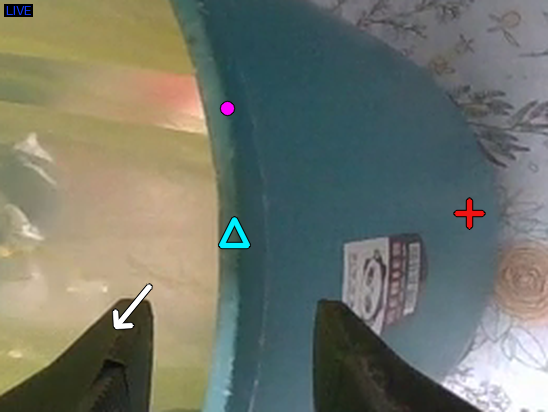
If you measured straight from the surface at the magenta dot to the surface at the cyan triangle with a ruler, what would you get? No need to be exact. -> 1 inch
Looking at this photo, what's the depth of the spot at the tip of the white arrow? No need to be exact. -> 5 inches
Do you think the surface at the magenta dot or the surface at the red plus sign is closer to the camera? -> The surface at the magenta dot
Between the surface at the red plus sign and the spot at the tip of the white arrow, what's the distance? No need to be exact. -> 10 inches
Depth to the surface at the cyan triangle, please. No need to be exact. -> 7 inches
